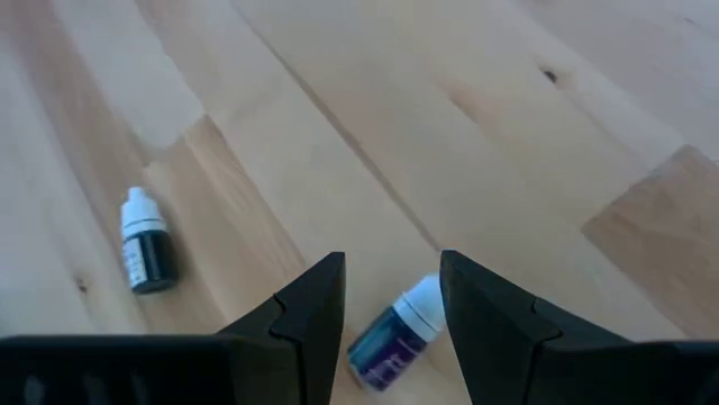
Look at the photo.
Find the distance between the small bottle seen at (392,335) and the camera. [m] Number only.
0.120
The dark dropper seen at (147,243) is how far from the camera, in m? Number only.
0.155
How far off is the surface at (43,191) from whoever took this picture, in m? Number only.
0.198
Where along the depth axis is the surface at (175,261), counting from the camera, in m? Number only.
0.166
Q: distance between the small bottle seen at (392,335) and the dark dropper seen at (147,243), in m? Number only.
0.111
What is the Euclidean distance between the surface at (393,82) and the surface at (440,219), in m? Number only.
0.063
